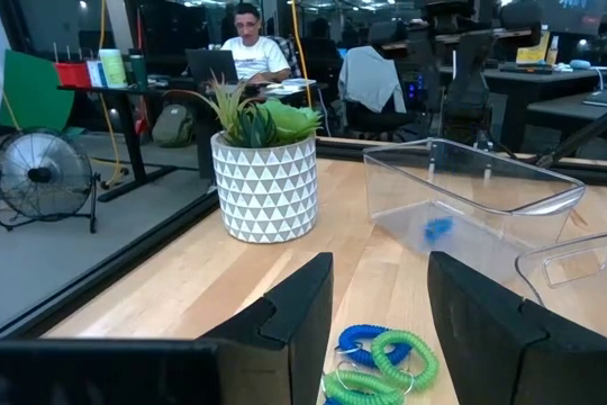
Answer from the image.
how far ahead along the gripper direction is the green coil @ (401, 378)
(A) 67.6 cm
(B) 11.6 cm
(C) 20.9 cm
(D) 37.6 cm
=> (B) 11.6 cm
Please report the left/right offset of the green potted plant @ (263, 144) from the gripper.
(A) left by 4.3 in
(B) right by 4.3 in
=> (A) left by 4.3 in
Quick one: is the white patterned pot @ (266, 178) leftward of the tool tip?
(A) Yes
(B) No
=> (A) Yes
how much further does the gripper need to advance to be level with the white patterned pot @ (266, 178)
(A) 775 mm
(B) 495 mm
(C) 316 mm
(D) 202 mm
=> (C) 316 mm
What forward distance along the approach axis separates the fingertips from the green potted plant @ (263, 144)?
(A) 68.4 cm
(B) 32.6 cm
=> (B) 32.6 cm
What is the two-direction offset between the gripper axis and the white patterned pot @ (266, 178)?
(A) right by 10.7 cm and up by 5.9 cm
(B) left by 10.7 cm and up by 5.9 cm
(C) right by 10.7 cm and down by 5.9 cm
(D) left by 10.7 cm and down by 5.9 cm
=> (D) left by 10.7 cm and down by 5.9 cm
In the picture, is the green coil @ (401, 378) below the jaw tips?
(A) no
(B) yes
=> (B) yes
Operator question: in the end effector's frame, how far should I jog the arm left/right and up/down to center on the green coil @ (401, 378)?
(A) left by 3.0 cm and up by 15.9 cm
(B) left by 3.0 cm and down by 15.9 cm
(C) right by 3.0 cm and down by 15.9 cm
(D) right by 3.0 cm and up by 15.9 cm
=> (C) right by 3.0 cm and down by 15.9 cm
